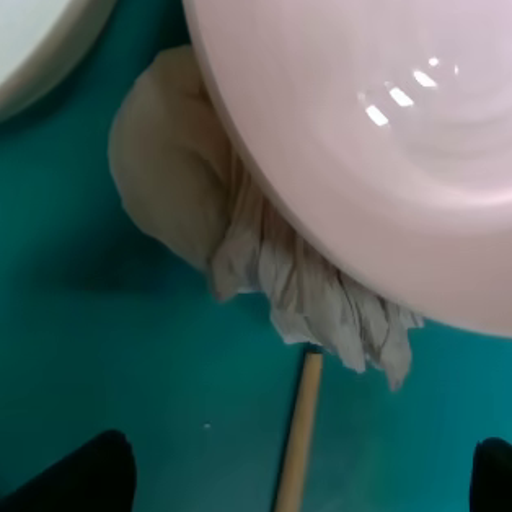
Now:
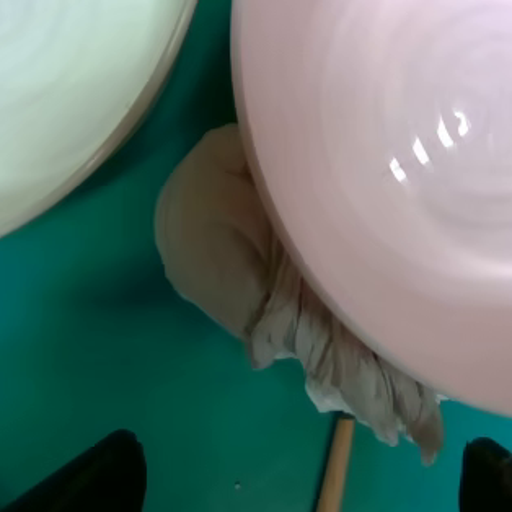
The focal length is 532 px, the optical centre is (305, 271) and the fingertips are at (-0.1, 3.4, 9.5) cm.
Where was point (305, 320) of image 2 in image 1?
[268, 247]
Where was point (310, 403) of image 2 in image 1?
[277, 335]
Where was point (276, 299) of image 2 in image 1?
[236, 225]
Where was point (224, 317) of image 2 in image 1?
[184, 247]
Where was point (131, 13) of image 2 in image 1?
out of view
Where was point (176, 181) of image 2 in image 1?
[128, 107]
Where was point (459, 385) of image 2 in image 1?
[441, 311]
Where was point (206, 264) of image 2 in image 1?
[163, 193]
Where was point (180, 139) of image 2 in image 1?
[130, 67]
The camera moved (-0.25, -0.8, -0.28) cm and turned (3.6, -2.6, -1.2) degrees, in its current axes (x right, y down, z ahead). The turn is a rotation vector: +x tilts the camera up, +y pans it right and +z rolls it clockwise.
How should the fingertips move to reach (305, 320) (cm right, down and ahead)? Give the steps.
In image 1: (268, 247)
Lens distortion: small
Corrected for the turn = (268, 247) rotated by (-3.6, 2.6, 1.2) degrees = (292, 280)
Shift in y = 280 - 320 = -40 px
Pixels from centre = 280 - 271 = 9 px
Depth = (focal length × move down - pixels from centre × move ahead) / shift = (532 × (-0.8) - 9 × (-0.28)) / (-40) = (-425.6 - (-2.52)) / (-40) = -423.08 / (-40) = 10.6 cm
Right of the camera = (x - centre x) × depth / focal length = (305 - 305) × 10.6 / 532 = 0.0 cm
Down from the camera = (y - centre y) × depth / focal length = (320 - 271) × 10.6 / 532 = 1.0 cm
From the fingertips = (right, down, depth) - fingertips = (0.0, 1.0, 10.6) - (-0.1, 3.4, 9.5) = (0.1, -2.4, 1.1) cm
Would the fingertips close on that exact spot? no
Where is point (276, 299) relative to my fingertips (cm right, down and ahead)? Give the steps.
In image 1: (236, 225)
Lens distortion: small
Corrected for the turn = (236, 225) rotated by (-3.6, 2.6, 1.2) degrees = (261, 258)
Shift in y = 258 - 299 = -41 px
Pixels from centre = 258 - 271 = -13 px
Depth = (focal length × move down - pixels from centre × move ahead) / shift = (532 × (-0.8) - (-13) × (-0.28)) / (-41) = (-425.6 - 3.64) / (-41) = -429.24 / (-41) = 10.5 cm
Right of the camera = (x - centre x) × depth / focal length = (276 - 305) × 10.5 / 532 = -0.6 cm
Down from the camera = (y - centre y) × depth / focal length = (299 - 271) × 10.5 / 532 = 0.6 cm
From the fingertips = (right, down, depth) - fingertips = (-0.6, 0.6, 10.5) - (-0.1, 3.4, 9.5) = (-0.5, -2.8, 1.0) cm
Would the fingertips close on that exact spot? no
